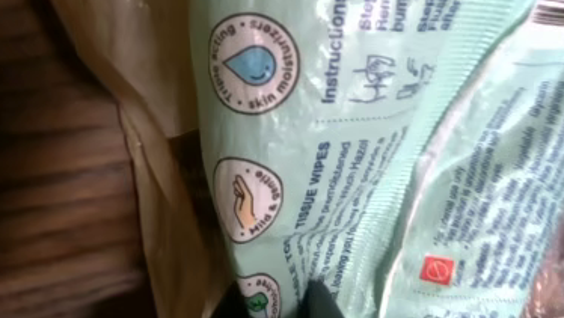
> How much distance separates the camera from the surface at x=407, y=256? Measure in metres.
Maybe 0.108 metres.
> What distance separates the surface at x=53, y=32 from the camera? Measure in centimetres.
9.3 centimetres, roughly.
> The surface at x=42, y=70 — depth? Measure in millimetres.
About 94 millimetres.
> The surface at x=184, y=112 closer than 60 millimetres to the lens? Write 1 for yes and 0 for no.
0
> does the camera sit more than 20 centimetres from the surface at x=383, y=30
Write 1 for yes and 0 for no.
0
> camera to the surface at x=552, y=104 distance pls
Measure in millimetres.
Around 106 millimetres.
